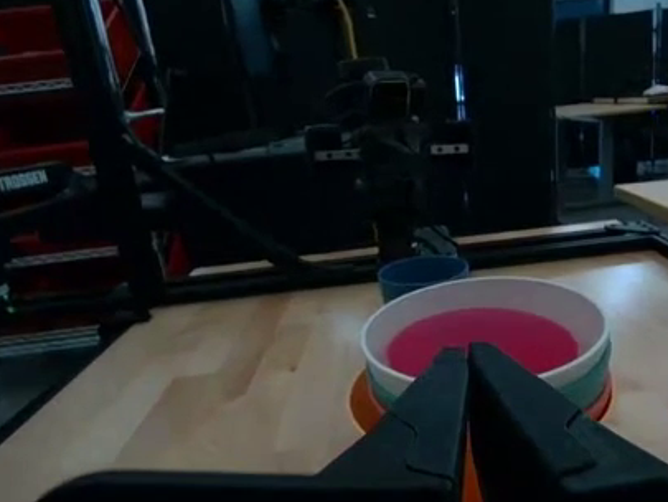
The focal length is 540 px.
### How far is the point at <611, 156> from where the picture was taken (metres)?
3.447 m

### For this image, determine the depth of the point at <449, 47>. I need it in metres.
1.802 m

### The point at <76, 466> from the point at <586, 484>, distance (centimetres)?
47.6 cm

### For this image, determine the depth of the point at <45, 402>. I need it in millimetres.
564 mm

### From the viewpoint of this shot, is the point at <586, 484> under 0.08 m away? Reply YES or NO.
YES

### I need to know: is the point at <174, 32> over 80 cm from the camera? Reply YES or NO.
YES

